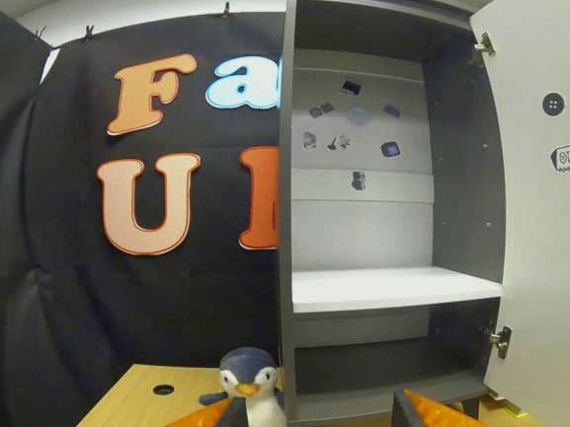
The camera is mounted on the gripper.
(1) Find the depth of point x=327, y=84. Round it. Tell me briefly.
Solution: Close to 0.70 m.
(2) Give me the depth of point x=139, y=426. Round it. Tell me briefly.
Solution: 0.45 m, roughly.
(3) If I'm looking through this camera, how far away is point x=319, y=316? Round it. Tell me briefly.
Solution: 0.62 m, roughly.
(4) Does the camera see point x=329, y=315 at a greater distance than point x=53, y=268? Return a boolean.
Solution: False
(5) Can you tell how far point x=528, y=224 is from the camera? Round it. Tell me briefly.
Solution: About 0.36 m from the camera.
